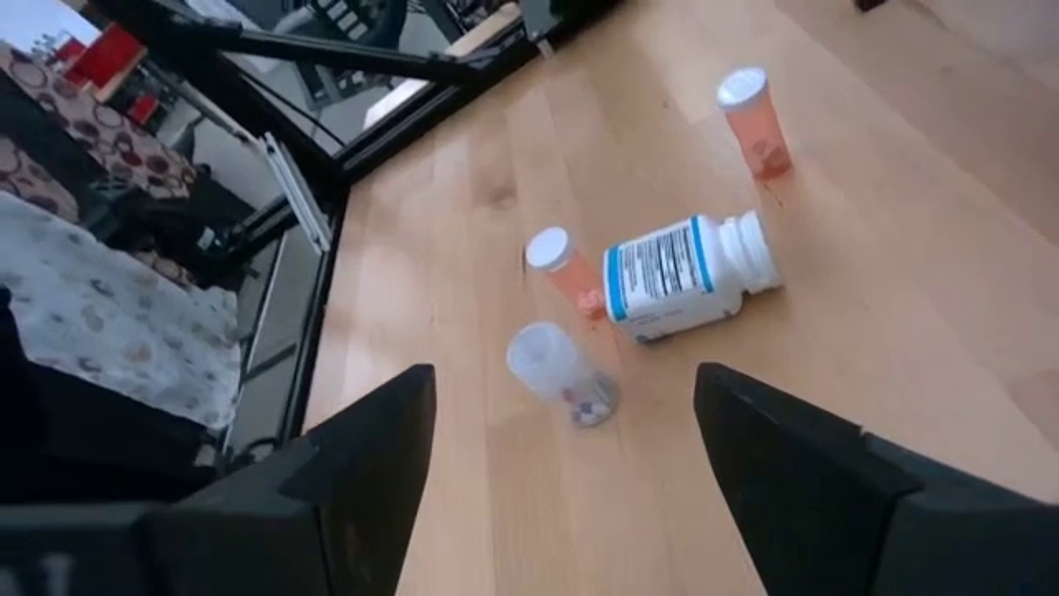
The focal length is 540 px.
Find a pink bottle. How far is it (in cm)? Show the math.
Position in the image: (553, 257)
Endpoints: (557, 288), (585, 260)
Span in the image = sqrt((585 - 557)**2 + (288 - 260)**2) = 40 px
Actual span ~ 2.2 cm
Depth = focal length * actual span / span in the image = 540 * 2.2 / 40 = 29.7 cm
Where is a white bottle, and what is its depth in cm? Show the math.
Position in the image: (682, 272)
Endpoints: (606, 304), (766, 246)
Span in the image = sqrt((766 - 606)**2 + (304 - 246)**2) = 170 px
Actual span ~ 8.1 cm
Depth = focal length * actual span / span in the image = 540 * 8.1 / 170 = 25.7 cm
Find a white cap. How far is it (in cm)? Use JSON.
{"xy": [745, 85], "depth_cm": 27.5}
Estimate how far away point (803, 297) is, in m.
0.26
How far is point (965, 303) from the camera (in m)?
0.22
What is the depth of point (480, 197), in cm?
48.9
